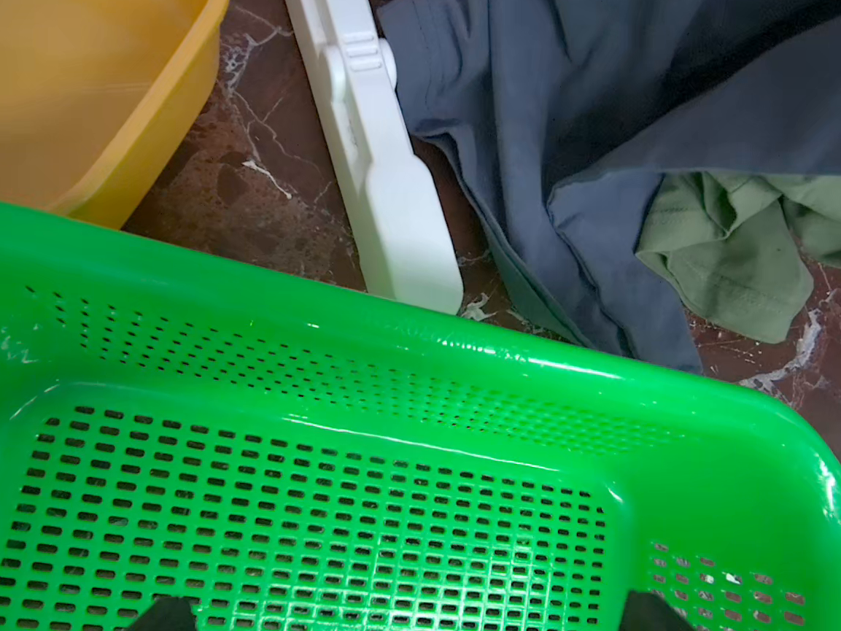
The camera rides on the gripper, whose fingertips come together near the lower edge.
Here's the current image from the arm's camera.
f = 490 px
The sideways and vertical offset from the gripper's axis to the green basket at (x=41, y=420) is 15.0 cm left and 3.0 cm down.
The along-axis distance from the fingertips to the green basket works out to 10.5 cm.
